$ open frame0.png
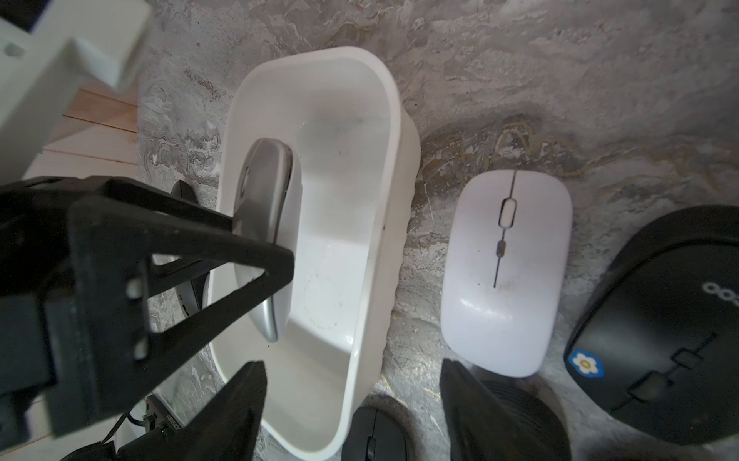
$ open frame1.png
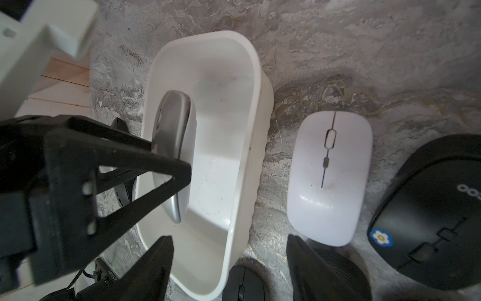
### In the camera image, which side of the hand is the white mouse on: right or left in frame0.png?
Right.

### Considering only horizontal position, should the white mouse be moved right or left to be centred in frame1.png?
Left.

